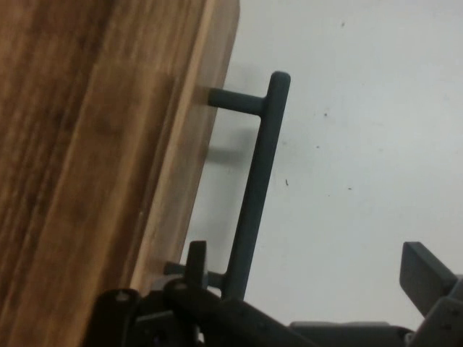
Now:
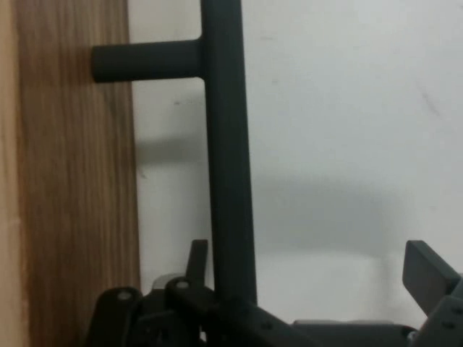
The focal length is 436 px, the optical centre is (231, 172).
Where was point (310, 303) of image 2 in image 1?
[373, 281]
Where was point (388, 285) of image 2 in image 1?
hidden
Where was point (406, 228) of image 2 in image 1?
[444, 251]
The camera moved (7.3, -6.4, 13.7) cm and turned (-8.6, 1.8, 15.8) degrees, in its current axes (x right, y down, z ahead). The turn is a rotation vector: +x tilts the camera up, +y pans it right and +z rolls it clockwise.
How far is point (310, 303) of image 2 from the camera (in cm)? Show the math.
In image 1: (373, 281)
Lens distortion: small
Without the rotation = (373, 281) rotated by (8.6, -1.8, -15.8) degrees = (370, 174)
Shift in y = 174 - 303 = -129 px
Pixels from centre = 174 - 172 = 2 px
Depth = (focal length × move down - pixels from centre × move ahead) / shift = (436 × (-6.4) - 2 × 13.7) / (-129) = (-2790.4 - 27.4) / (-129) = -2817.8 / (-129) = 21.8 cm
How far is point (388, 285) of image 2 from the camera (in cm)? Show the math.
In image 1: hidden, so can't triangulate
Depth ≈ 21.8 cm
